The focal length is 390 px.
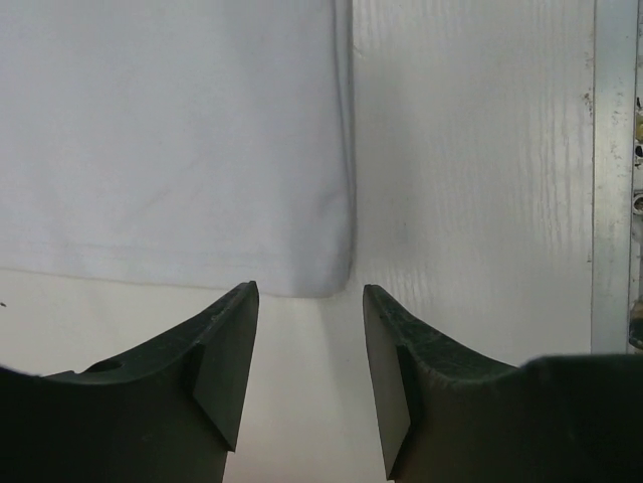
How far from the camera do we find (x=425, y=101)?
156 millimetres

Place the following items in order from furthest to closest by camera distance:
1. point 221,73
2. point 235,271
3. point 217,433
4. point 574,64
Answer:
point 235,271, point 221,73, point 574,64, point 217,433

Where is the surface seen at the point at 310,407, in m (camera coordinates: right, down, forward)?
(-0.008, 0.092, 0.226)

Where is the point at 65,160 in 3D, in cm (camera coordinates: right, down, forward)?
(-14.3, -4.8, 21.5)

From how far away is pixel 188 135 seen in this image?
189 millimetres

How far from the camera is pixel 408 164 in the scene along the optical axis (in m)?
0.166

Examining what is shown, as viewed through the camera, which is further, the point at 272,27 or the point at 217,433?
the point at 272,27

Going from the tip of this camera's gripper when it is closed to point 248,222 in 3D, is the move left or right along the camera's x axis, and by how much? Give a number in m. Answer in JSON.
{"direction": "left", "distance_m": 0.032}

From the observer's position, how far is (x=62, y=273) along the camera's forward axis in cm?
24.5

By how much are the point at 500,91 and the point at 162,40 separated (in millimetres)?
148

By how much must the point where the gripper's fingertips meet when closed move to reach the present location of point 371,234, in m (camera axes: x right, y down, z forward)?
(0.027, -0.022, 0.032)

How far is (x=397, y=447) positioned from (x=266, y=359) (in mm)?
150

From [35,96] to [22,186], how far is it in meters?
0.057

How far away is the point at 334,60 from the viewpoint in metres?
0.160

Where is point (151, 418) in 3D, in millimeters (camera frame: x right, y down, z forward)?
(-27, 26, 60)

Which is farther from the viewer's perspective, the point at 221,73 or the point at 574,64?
the point at 221,73

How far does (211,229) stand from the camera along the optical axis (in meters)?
0.204

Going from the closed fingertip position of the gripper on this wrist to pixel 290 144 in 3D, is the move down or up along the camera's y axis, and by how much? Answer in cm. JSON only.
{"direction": "up", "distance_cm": 6.2}

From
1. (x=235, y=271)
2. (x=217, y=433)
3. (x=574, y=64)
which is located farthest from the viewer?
(x=235, y=271)

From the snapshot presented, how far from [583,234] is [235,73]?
161 millimetres

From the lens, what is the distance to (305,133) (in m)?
0.173

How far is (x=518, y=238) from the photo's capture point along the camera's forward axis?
16.4 cm

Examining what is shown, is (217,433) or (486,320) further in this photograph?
(486,320)

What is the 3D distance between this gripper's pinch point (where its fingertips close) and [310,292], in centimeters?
5.1

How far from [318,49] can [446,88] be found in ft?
0.177

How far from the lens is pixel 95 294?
24.3cm

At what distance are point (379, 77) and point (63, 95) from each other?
0.163m
